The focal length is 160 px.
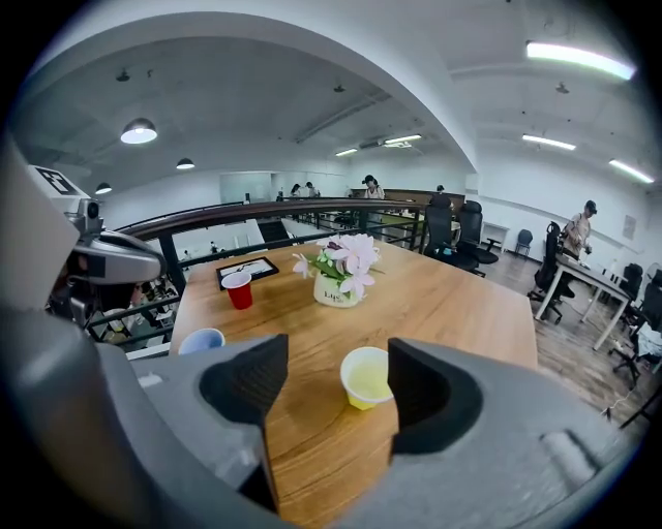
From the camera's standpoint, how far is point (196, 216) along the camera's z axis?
57.5cm

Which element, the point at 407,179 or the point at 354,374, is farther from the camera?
the point at 407,179

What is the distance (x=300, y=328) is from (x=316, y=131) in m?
5.761

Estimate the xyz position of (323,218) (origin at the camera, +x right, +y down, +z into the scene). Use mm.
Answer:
(-331, -1181, 4284)

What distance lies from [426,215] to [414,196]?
13.363 feet

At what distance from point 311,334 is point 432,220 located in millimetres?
1886

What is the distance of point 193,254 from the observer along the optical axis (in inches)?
144.32

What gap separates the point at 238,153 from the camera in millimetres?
3916

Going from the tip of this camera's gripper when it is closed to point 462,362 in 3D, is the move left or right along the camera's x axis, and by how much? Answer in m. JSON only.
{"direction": "right", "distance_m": 0.058}

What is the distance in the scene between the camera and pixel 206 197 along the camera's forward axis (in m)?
4.124

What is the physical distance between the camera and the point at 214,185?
13.502 feet

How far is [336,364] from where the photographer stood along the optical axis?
0.245 meters

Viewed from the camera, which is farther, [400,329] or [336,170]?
[336,170]

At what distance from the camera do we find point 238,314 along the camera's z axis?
340 millimetres

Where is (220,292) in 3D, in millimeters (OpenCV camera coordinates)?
(-349, 99, 410)

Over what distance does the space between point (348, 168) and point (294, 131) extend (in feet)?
9.086

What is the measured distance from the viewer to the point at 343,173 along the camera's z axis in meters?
6.224

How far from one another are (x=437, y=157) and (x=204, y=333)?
6146 mm

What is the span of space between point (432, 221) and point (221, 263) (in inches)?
78.42

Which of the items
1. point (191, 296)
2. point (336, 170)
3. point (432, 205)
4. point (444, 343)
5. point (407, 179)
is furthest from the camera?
point (336, 170)

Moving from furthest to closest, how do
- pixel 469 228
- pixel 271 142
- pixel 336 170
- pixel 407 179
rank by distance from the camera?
pixel 336 170
pixel 407 179
pixel 271 142
pixel 469 228

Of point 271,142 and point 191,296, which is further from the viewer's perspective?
point 271,142

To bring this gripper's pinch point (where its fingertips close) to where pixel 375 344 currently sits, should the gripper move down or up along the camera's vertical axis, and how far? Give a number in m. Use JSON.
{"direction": "down", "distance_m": 0.115}

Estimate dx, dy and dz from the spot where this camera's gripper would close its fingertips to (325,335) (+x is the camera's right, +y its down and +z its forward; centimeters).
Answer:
(-1.3, 10.3, 20.0)

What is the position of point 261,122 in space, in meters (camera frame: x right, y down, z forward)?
(-2.120, -3.972, 3.360)

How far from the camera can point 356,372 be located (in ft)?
0.644

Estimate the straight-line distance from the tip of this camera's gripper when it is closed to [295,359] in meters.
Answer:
0.201
